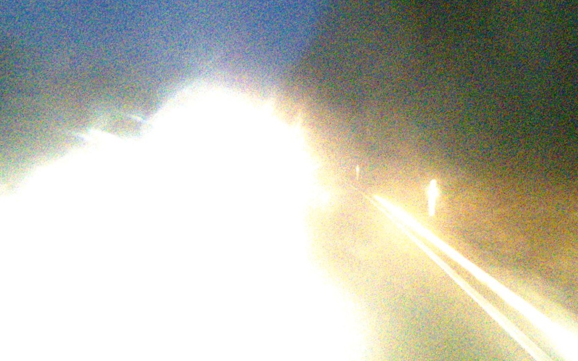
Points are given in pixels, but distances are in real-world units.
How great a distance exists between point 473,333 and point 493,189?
712 inches

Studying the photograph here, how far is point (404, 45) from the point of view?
45596mm

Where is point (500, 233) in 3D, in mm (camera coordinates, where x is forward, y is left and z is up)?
(16973, -4260, -1020)

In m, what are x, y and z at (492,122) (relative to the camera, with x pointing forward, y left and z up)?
(31.66, -7.68, 2.07)

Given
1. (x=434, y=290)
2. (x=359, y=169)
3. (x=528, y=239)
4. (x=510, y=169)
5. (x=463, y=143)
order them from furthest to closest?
(x=359, y=169) > (x=463, y=143) > (x=510, y=169) > (x=528, y=239) > (x=434, y=290)

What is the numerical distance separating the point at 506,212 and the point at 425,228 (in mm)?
2949

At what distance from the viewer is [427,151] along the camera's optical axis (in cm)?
4580

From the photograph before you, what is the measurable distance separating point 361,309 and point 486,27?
28.1m

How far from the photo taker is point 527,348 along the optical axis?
284 inches

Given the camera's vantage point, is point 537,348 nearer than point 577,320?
Yes

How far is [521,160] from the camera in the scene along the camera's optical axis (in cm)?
2815

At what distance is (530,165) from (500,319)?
714 inches

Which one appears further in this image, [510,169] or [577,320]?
[510,169]

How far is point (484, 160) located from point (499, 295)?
22.9 meters

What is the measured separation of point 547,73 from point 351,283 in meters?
17.7

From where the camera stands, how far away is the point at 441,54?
125 feet

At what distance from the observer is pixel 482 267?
1153cm

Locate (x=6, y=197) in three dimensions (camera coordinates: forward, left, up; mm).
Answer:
(16114, 5182, -296)

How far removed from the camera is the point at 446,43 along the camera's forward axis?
127ft

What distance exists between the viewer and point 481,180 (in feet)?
93.6

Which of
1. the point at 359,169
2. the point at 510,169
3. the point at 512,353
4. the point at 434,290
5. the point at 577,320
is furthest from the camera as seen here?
the point at 359,169

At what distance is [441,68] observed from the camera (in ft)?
125

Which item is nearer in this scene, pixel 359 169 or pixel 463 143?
pixel 463 143
